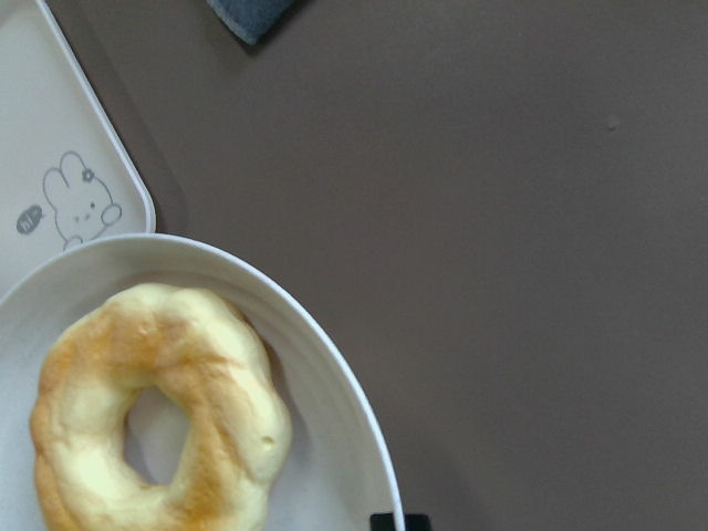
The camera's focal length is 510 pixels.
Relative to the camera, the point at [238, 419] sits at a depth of 0.17 metres.
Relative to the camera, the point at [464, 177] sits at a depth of 0.29 metres.
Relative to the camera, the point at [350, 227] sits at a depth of 0.31 metres.
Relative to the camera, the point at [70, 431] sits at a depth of 0.19 metres.
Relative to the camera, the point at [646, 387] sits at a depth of 0.26 metres.
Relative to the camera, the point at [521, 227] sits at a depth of 0.28 metres.
